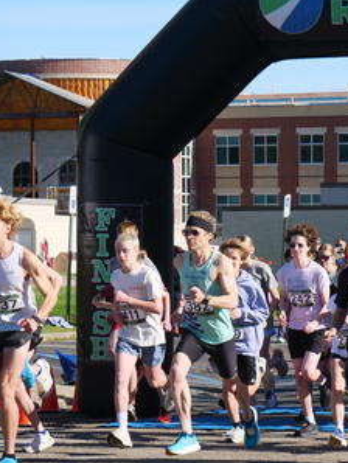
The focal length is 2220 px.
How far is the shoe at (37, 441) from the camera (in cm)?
1622.4
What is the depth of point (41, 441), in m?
16.174
